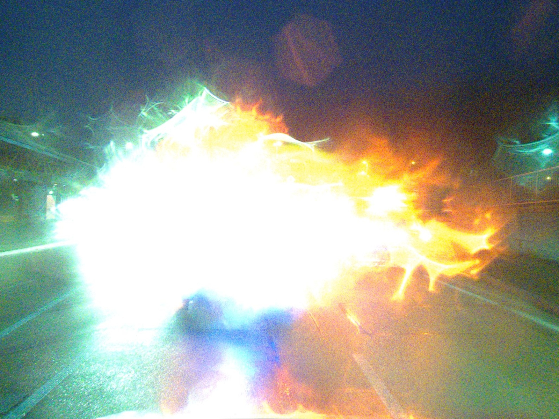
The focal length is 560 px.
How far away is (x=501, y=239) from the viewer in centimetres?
1976

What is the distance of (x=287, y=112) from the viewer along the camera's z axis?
51943 millimetres

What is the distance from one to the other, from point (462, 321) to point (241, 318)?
2983 mm

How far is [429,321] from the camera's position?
7701mm

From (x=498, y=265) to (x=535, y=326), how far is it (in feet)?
21.9

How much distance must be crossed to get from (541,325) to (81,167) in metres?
42.0

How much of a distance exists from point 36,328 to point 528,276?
920 cm

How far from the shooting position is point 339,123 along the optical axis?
51801 millimetres

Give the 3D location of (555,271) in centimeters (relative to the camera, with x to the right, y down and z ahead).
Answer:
(593, 128, 1232)

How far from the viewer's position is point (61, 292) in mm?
9881

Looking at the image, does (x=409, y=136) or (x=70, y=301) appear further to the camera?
(x=409, y=136)

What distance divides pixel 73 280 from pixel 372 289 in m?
6.14

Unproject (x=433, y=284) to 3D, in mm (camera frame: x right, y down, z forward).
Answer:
(3166, 1468, 11711)

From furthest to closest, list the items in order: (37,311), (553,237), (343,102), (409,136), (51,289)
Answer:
(343,102) > (409,136) > (553,237) > (51,289) > (37,311)

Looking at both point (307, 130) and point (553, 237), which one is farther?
point (307, 130)

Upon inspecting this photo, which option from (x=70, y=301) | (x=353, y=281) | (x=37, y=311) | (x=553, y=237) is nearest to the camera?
(x=37, y=311)

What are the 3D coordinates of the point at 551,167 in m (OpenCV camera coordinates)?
(7.72, -1.13, 16.25)

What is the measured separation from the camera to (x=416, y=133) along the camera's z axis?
40959mm

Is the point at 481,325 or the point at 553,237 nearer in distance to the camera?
the point at 481,325

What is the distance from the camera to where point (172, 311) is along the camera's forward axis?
7.52 meters

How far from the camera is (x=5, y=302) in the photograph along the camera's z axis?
879 centimetres

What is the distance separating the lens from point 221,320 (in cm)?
758

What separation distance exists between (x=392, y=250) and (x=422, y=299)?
2.43 metres
